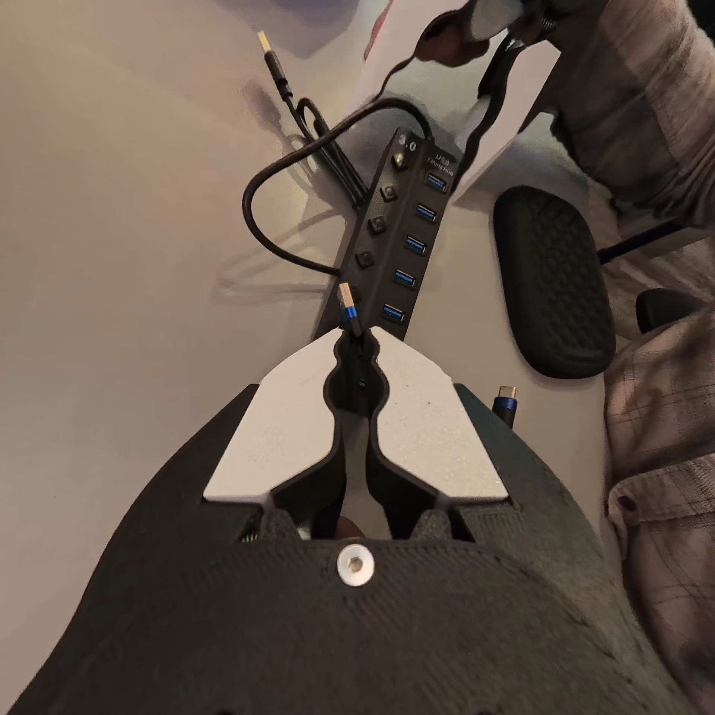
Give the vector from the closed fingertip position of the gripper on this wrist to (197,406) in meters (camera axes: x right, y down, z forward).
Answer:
(-0.079, 0.035, 0.005)

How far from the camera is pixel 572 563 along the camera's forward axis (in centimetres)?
5.3

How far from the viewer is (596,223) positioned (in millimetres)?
2000

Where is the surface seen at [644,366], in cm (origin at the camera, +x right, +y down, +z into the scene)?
(26.8, 0.9, 28.0)

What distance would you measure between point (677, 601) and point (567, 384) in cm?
16.6

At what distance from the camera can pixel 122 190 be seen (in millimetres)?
155

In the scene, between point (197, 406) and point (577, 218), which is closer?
point (197, 406)

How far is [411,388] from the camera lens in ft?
0.302

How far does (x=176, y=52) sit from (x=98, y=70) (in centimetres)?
4.7

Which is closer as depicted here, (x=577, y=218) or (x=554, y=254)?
(x=554, y=254)

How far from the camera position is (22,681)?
0.349 ft

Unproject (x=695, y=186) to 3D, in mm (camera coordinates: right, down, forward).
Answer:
(345, -174, 306)

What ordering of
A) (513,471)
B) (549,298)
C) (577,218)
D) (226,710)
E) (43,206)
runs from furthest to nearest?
(577,218), (549,298), (43,206), (513,471), (226,710)

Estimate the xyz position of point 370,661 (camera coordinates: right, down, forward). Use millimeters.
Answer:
(2, 40, 40)

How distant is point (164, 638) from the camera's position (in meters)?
0.041

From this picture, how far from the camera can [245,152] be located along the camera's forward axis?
0.188 m

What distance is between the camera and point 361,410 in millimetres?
156

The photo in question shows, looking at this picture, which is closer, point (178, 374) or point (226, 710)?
point (226, 710)

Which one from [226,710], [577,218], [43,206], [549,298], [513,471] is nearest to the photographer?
[226,710]

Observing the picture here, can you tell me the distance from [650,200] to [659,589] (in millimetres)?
378

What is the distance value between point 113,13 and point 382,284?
0.721ft

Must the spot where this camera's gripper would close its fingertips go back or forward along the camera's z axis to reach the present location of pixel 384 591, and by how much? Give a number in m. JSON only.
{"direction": "back", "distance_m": 0.097}

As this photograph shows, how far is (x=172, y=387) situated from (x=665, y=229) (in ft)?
2.769

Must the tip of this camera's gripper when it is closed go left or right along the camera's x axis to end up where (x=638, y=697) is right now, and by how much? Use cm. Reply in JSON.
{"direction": "right", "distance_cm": 3.5}

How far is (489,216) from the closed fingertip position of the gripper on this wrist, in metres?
0.218

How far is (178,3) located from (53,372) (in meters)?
0.240

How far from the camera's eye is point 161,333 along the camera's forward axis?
0.485 feet
